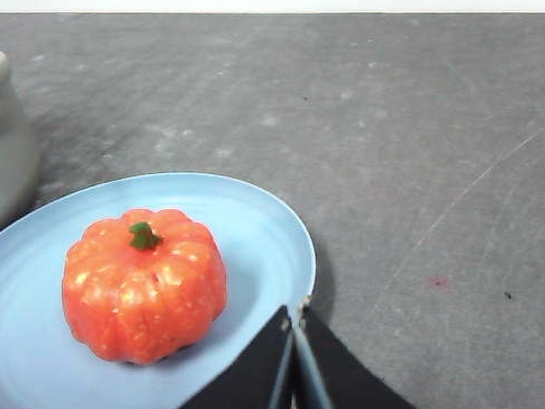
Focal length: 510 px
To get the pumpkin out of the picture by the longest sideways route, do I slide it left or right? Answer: Right
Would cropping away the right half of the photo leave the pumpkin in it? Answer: Yes
